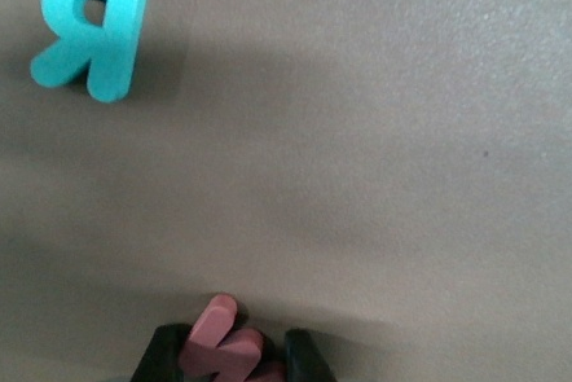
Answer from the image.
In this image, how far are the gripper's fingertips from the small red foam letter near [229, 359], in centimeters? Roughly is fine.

2 cm

